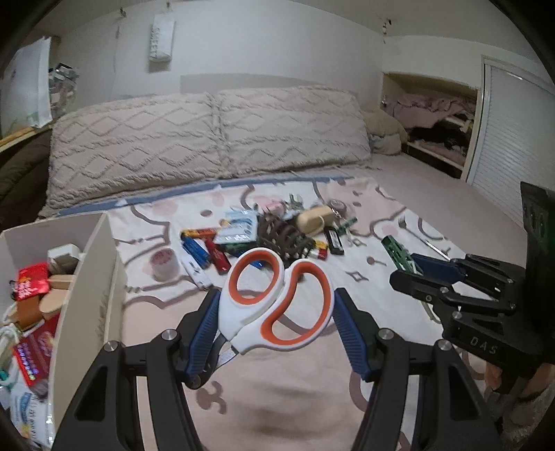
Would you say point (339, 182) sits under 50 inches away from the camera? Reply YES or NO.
YES
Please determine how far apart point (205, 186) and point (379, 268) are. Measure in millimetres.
Roughly 424 millimetres.
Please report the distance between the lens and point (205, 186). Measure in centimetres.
I'd say 49.5 centimetres.
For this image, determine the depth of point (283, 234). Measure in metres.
0.294 metres or so.
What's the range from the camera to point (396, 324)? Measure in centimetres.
Point (396, 324) sits about 22.9 centimetres away.
